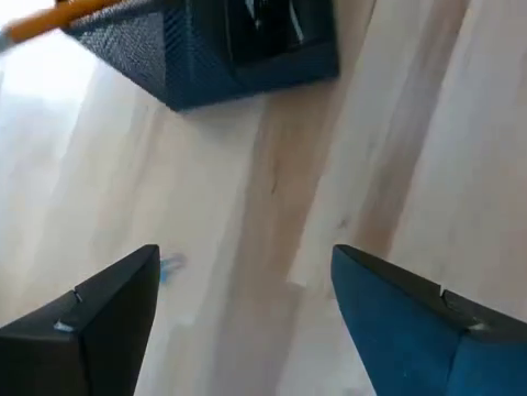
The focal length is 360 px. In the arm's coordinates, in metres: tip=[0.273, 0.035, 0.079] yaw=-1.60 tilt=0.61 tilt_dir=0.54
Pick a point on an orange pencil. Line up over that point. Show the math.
Orange pencil: at (54, 18)
Going straight down, the gripper lands at: (302, 259)
Gap right in the image: about -0.092 m
Gap up in the image: about 0.108 m
Image right, in the arm's axes = (cos(yaw), sin(yaw)) = (cos(-1.60), sin(-1.60)) = (-0.029, -1.000)
Image up, in the arm's axes = (-sin(yaw), cos(yaw)) = (1.000, -0.029)
Move = gap right * image right + gap up * image up = -0.092 * (-0.029, -1.000) + 0.108 * (1.000, -0.029) = (0.111, 0.089) m
New position = tip + move = (0.273, 0.035) + (0.111, 0.089) = (0.384, 0.124) m
Length of the move = sqrt(0.111^2 + 0.089^2) = 0.142 m
Lined up already (within 0.02 m)? 0.142 >= 0.02, so no
